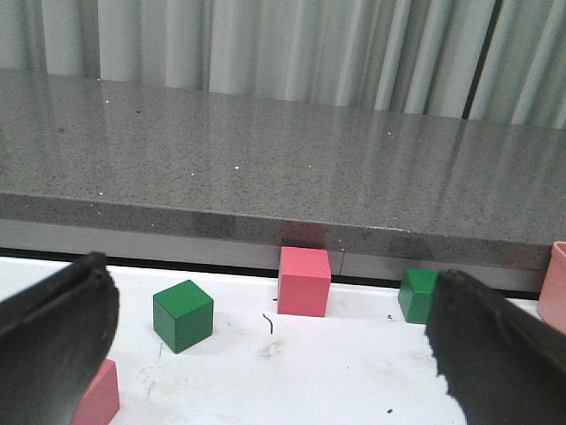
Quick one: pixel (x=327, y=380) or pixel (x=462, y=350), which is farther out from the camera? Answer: pixel (x=327, y=380)
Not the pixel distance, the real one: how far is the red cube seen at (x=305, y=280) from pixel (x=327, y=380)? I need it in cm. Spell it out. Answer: eleven centimetres
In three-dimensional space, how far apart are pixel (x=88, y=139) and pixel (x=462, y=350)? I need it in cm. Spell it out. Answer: seventy-five centimetres
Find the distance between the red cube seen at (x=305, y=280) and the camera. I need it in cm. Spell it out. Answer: fifty-one centimetres
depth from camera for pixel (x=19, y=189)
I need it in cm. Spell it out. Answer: fifty-six centimetres
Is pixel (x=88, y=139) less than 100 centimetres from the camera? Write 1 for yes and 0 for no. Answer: 1
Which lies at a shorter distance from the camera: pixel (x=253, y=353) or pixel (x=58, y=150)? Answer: pixel (x=253, y=353)
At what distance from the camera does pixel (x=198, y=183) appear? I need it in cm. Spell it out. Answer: sixty-two centimetres
